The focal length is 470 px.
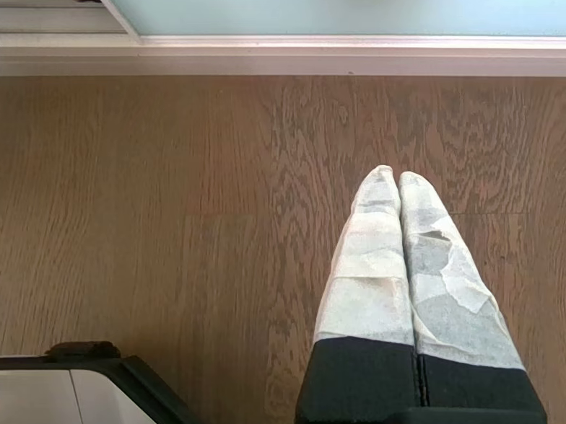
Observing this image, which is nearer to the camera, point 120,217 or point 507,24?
point 507,24

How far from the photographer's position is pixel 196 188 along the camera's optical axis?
73.6cm

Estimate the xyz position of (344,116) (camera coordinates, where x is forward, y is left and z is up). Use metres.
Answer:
(0.723, -0.100, 0.150)

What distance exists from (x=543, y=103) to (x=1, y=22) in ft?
2.730

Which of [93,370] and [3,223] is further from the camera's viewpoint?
[3,223]

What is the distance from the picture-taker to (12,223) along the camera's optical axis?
0.763 m

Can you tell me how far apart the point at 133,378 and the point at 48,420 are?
7.3 centimetres

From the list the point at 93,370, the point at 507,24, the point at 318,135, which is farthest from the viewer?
the point at 318,135

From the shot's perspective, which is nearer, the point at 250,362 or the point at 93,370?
the point at 93,370

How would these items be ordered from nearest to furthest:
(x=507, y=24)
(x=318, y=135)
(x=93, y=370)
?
1. (x=93, y=370)
2. (x=507, y=24)
3. (x=318, y=135)

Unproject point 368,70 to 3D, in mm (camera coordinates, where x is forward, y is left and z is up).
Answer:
(718, -137, 224)

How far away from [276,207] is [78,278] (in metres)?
0.309

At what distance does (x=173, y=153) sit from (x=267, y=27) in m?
0.242

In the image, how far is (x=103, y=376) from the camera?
1.425 feet

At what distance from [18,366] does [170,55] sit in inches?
18.53

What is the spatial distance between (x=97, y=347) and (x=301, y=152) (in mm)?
385

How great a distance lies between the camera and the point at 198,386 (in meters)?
0.682

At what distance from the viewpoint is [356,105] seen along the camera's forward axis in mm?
724

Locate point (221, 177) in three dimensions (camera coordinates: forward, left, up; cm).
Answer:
(73.4, 9.0, 5.4)

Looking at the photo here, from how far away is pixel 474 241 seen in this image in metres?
0.658

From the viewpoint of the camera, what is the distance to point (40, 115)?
0.792m

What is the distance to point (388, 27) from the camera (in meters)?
0.625

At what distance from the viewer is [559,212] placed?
2.120 feet
